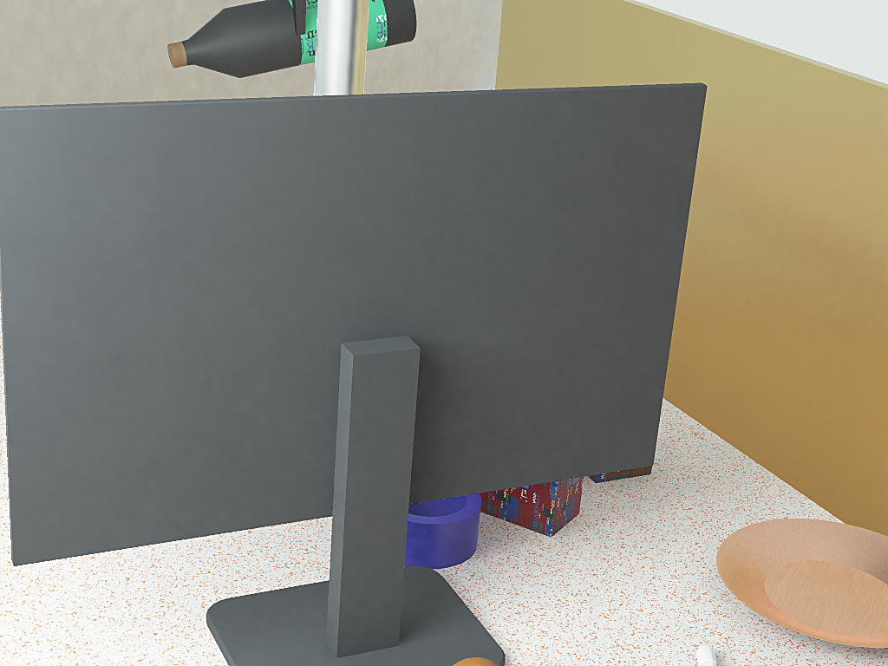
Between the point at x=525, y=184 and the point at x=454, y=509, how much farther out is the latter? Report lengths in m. About 0.28m.
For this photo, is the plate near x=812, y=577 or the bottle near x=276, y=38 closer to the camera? The plate, it seems.
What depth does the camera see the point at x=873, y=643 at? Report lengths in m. About 1.29m from the camera.
